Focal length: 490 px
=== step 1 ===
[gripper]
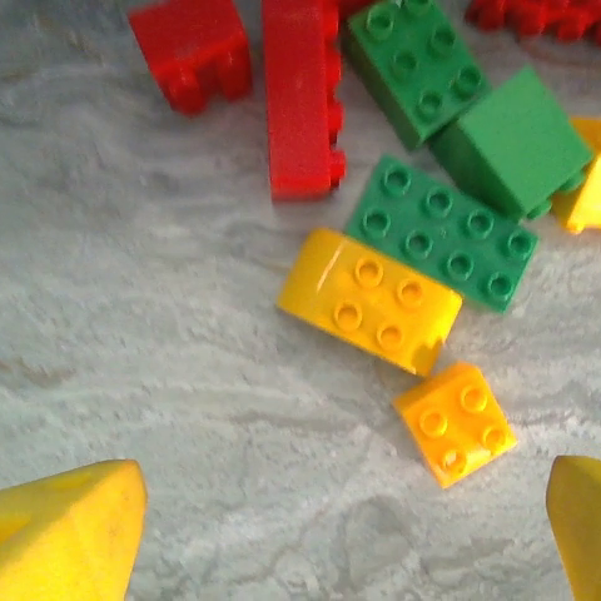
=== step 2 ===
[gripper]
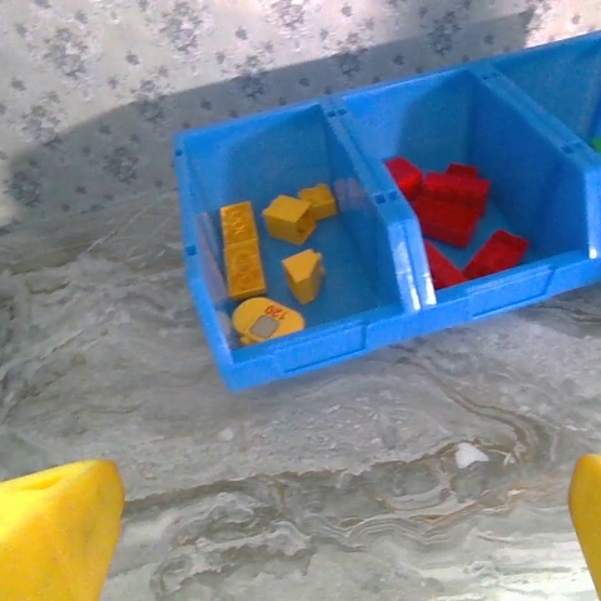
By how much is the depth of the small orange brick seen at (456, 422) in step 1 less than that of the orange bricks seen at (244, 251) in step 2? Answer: 30.3 centimetres
